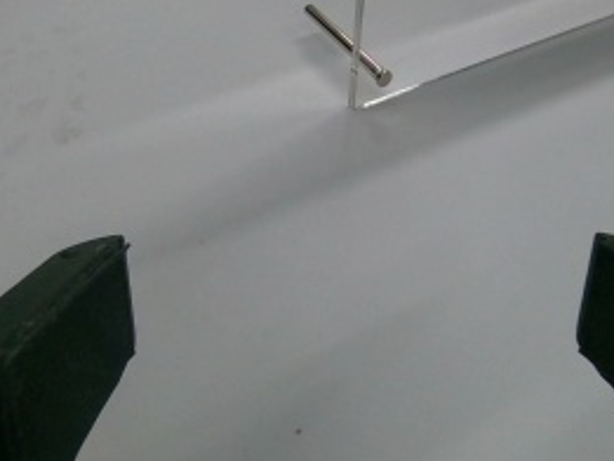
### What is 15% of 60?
Nine

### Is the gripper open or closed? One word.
Open

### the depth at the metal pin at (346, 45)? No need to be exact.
270 mm

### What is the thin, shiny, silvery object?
A metal pin

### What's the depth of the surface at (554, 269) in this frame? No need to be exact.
187 mm

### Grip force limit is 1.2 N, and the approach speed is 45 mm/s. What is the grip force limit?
The grip force limit is 1.2 N.

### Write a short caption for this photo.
Dark gripper fingers hover over a pale surface with a metal pin and a clear panel.

